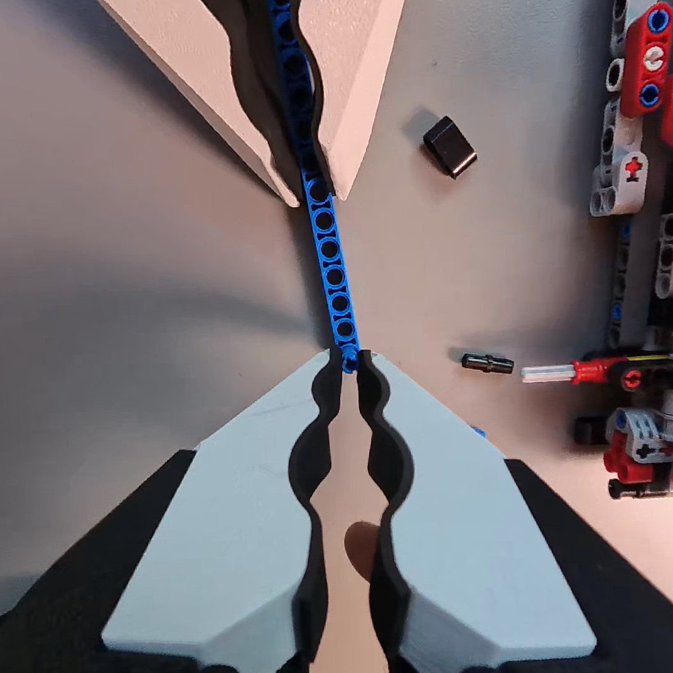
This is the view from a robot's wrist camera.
Seen from the camera, the surface at x=596, y=377 lies at a depth of 149 millimeters.
The depth of the surface at x=352, y=135 is 131 millimeters.
The surface at x=650, y=549 sits 177 millimeters from the camera.
